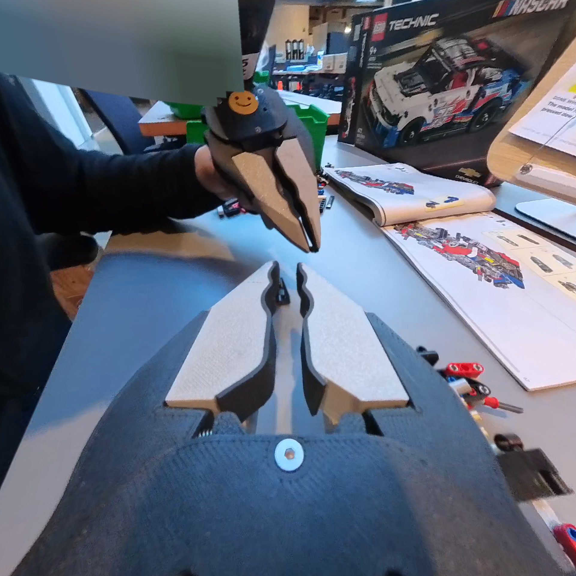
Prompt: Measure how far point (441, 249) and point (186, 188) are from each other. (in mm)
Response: 338mm

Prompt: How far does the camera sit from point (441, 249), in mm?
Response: 306mm

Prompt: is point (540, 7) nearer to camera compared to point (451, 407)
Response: no

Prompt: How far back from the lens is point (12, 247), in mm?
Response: 208mm

